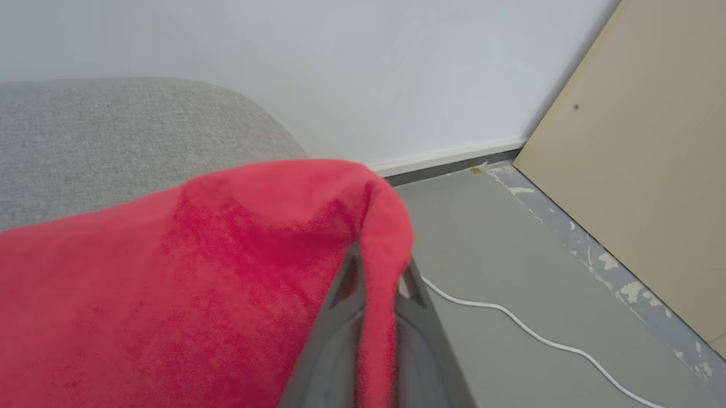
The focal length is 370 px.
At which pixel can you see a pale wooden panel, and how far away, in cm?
(723, 129), 57.5 cm

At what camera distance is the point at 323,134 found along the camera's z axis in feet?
1.786

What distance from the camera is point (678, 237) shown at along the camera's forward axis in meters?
0.651

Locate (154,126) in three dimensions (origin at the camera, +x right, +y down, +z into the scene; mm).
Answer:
(-142, -53, 270)

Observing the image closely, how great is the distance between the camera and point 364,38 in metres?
0.497

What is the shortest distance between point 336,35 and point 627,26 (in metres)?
0.573

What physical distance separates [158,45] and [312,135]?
0.671 ft

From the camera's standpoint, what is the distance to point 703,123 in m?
0.594

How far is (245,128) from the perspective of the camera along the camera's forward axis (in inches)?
11.98

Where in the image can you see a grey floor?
(548, 258)

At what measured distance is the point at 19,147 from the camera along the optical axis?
220mm

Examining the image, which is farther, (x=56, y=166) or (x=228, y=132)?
(x=228, y=132)

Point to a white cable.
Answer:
[587, 356]

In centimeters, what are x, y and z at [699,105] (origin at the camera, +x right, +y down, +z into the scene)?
(57.7, -17.2, 59.6)

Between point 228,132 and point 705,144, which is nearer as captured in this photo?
point 228,132

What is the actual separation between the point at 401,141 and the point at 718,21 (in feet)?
1.777

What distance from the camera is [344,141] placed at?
0.569 meters

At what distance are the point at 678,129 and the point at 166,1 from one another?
791 millimetres

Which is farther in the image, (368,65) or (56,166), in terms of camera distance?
(368,65)

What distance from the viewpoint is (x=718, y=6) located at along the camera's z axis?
0.554 metres
